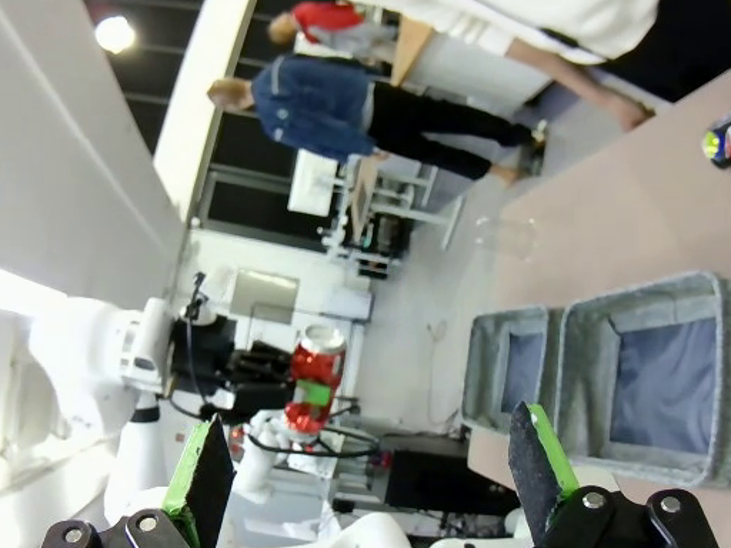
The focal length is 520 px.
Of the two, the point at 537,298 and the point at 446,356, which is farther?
the point at 446,356

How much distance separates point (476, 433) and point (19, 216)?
2243 mm

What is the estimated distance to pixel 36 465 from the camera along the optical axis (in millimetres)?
2520

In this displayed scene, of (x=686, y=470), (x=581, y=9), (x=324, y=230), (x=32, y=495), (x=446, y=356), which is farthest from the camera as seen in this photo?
(x=324, y=230)

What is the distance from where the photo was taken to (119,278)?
3.905 meters

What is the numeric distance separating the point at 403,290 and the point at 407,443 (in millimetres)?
3146

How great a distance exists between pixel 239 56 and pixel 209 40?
0.387m

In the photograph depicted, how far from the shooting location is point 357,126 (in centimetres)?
256.9

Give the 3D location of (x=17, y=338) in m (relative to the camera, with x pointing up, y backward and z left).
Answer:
(-0.324, -2.258, 1.765)

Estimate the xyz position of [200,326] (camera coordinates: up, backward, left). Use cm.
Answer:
(-5.5, -53.8, 17.5)

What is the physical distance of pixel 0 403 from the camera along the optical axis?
6.857 ft

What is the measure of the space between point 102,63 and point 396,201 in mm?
2896

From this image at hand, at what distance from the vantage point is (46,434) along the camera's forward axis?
2653 millimetres

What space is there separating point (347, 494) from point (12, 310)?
2178mm

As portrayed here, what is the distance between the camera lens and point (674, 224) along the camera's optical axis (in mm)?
619

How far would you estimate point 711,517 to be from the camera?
1.444 feet

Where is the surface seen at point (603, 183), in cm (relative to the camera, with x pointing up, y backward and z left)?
(15.2, -81.0, -39.7)

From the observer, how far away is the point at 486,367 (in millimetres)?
1040

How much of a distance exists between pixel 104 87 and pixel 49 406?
1.989 metres

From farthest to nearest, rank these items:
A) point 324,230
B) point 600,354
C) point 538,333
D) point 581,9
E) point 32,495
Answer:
point 324,230, point 32,495, point 538,333, point 600,354, point 581,9

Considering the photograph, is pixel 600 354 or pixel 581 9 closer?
pixel 581 9

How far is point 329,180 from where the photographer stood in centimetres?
539.4

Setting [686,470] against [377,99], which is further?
[377,99]
